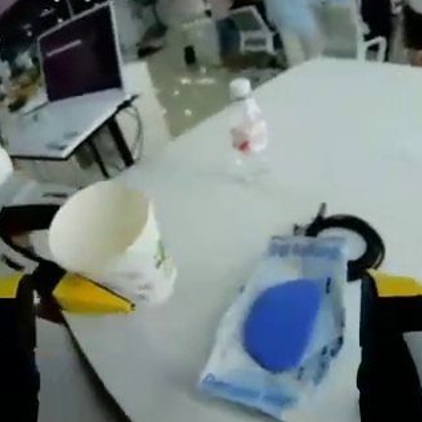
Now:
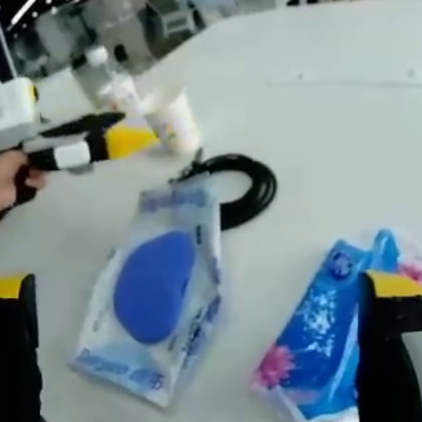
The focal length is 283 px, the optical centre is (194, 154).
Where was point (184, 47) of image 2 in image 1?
[279, 81]
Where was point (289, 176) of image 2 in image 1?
[393, 246]
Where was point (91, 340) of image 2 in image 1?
[218, 367]
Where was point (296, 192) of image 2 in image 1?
[398, 261]
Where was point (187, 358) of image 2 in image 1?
[313, 386]
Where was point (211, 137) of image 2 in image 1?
[325, 191]
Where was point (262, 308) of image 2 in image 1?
hidden
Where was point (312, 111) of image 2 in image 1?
[411, 188]
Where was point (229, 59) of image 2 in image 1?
[332, 108]
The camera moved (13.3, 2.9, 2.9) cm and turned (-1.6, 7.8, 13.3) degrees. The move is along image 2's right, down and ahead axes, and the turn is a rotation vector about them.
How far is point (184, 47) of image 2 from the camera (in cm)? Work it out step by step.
In image 1: (279, 81)
Lens distortion: too large to triangulate
Estimated depth ≈ 92.2 cm
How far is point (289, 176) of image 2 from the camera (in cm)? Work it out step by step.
In image 1: (393, 246)
Lens distortion: too large to triangulate
Estimated depth ≈ 29.0 cm
